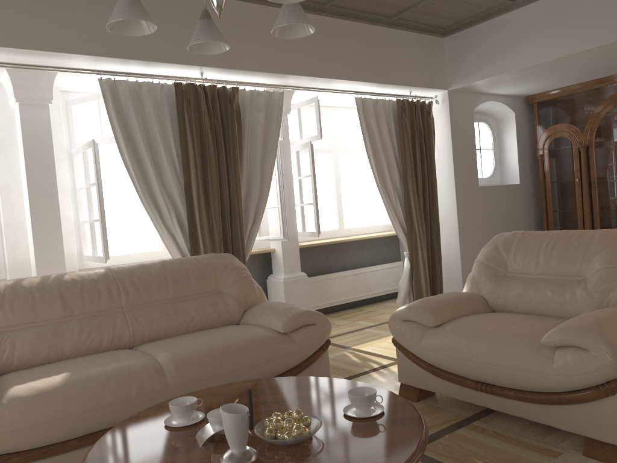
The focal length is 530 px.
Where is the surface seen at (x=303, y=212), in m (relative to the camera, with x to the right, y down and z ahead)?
(-0.05, -0.19, 5.41)

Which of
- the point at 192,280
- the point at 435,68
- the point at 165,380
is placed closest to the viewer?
the point at 165,380

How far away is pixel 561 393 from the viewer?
233 centimetres

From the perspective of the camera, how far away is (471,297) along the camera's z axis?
10.5 feet

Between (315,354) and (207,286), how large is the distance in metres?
0.83

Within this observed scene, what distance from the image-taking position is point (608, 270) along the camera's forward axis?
266cm

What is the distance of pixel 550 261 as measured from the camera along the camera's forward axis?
9.70 feet

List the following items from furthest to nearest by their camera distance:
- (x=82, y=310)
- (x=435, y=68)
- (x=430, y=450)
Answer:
(x=435, y=68)
(x=82, y=310)
(x=430, y=450)

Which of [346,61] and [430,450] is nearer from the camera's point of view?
[430,450]

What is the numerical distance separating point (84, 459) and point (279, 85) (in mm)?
3515

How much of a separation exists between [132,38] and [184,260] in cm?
163

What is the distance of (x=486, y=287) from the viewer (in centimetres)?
318

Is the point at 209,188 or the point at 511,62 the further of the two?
the point at 511,62

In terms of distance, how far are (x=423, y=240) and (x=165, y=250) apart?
8.46ft

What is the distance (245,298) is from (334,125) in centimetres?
318

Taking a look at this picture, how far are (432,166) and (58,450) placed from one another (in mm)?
4452

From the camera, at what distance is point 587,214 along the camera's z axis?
19.9ft

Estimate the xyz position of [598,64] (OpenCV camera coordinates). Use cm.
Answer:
(278, -161, 513)

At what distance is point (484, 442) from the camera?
2.47m

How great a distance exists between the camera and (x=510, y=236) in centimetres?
329

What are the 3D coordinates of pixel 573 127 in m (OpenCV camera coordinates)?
(3.04, -1.19, 6.12)

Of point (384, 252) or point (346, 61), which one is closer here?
point (346, 61)

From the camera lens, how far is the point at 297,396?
2.16 metres
